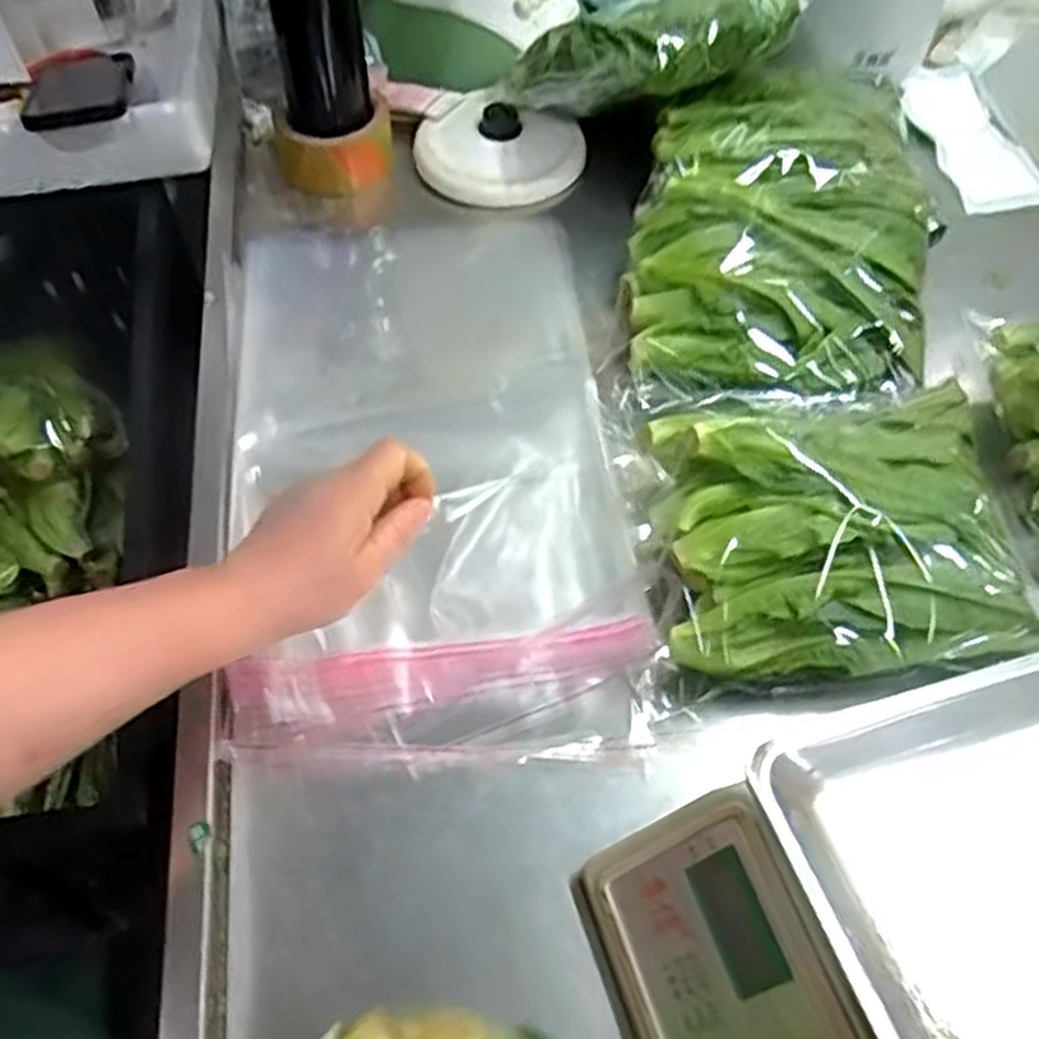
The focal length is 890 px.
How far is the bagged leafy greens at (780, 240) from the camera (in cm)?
65.7
